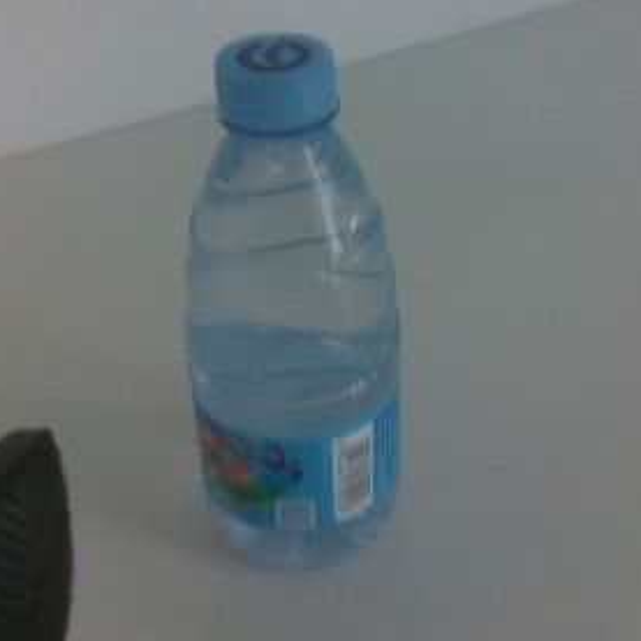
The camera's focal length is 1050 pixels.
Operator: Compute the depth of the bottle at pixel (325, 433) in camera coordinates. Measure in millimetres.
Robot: About 311 millimetres.
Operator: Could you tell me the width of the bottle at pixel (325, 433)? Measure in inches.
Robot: About 2.5 inches.
